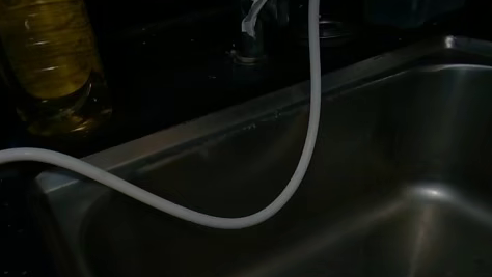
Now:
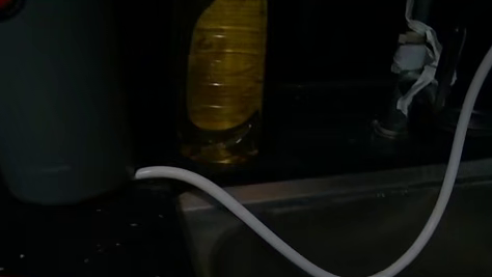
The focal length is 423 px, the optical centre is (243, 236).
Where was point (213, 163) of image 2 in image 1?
[69, 133]
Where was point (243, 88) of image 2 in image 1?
[71, 43]
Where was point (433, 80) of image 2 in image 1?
out of view
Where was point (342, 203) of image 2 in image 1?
[214, 144]
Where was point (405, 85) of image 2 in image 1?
[247, 5]
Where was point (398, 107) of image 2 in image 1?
[243, 30]
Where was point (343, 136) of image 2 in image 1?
[202, 74]
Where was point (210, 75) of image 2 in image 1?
[31, 35]
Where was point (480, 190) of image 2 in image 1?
[348, 99]
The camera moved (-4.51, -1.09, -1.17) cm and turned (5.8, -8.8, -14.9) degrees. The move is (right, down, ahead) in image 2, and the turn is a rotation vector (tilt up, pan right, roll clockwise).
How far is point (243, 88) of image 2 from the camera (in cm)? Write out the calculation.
Match in image 1: (71, 43)
Lens distortion: small
Corrected for the turn = (71, 43) rotated by (-5.8, 8.8, 14.9) degrees = (192, 72)
Shift in x = 192 − 243 = -51 px
Pixels from centre = 192 − 243 = -51 px
Depth = (focal length × move right − pixels from centre × move ahead) / shift = (423 × (-4.51) − (-51) × (-1.17)) / (-51) = (-1907.73 − 59.67) / (-51) = -1967.4 / (-51) = 38.6 cm
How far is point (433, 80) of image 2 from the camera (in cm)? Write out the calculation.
Match in image 1: out of view, so can't triangulate
Estimated depth ≈ 39.9 cm
